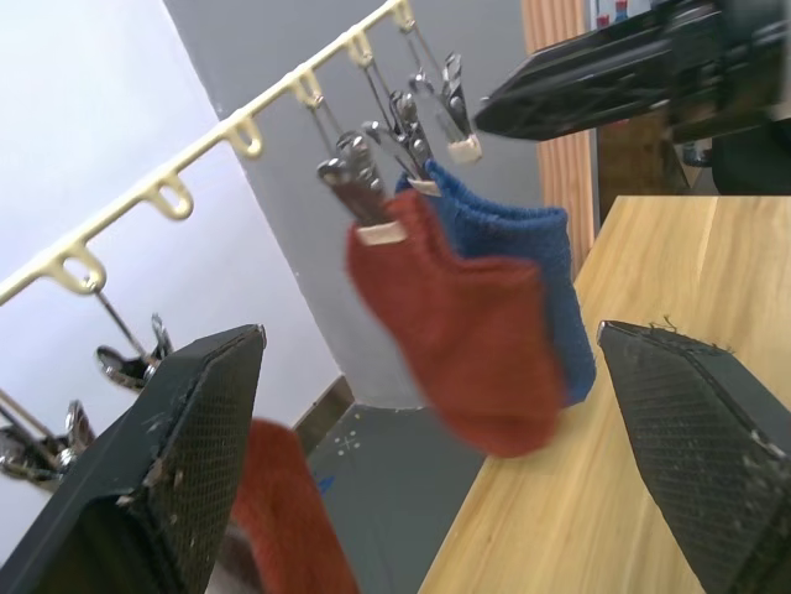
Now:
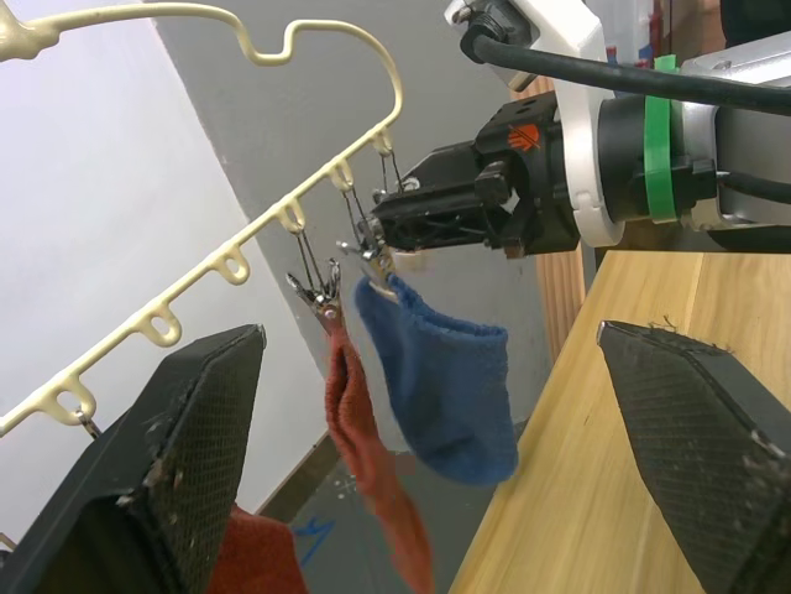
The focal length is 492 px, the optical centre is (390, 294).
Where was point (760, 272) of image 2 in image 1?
[777, 214]
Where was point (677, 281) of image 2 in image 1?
[690, 224]
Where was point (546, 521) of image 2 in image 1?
[555, 457]
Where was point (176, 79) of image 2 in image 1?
[166, 21]
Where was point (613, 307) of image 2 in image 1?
[622, 253]
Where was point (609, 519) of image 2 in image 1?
[620, 454]
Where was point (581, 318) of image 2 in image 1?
[590, 263]
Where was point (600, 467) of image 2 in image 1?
[610, 405]
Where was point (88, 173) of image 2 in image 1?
[77, 120]
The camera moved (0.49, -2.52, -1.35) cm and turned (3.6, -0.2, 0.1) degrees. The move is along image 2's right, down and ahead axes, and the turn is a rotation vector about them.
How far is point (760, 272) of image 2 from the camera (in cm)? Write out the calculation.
Match in image 1: (777, 214)
Lens distortion: too large to triangulate
Estimated depth: about 46.0 cm
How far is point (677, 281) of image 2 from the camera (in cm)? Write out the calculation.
Match in image 1: (690, 224)
Lens distortion: small
Without the rotation = (690, 224) rotated by (-3.6, 0.2, -0.1) degrees = (690, 255)
Shift in y = 255 - 281 = -26 px
Pixels from centre = 255 - 294 = -39 px
Depth = (focal length * move down - pixels from centre * move ahead) / shift = (492 * (-2.52) - (-39) * (-1.35)) / (-26) = (-1239.84 - 52.65) / (-26) = -1292.49 / (-26) = 49.7 cm
